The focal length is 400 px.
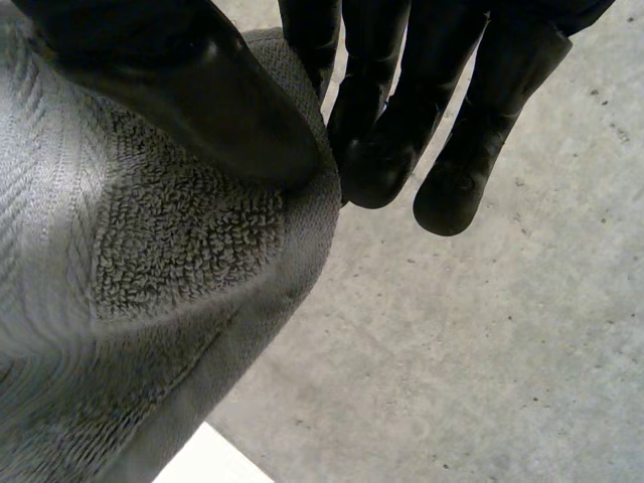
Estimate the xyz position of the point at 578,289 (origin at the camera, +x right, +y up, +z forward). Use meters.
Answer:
(0.413, -0.081, 0.625)

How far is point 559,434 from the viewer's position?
2.039 feet

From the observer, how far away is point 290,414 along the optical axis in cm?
68.6

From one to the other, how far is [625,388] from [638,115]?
42.8cm

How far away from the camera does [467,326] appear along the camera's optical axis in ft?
2.129

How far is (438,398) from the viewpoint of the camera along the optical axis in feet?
2.136

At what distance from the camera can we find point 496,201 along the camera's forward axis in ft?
2.125

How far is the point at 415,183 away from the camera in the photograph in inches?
26.37

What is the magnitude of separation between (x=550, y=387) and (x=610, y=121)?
0.434m

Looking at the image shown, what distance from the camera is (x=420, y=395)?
0.655m

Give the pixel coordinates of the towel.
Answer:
(151,261)

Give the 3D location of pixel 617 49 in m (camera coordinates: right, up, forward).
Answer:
(0.470, 0.296, 0.618)

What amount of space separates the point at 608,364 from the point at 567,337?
0.235 ft

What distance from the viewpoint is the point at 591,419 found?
0.616 metres

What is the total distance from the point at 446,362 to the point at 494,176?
1.039ft
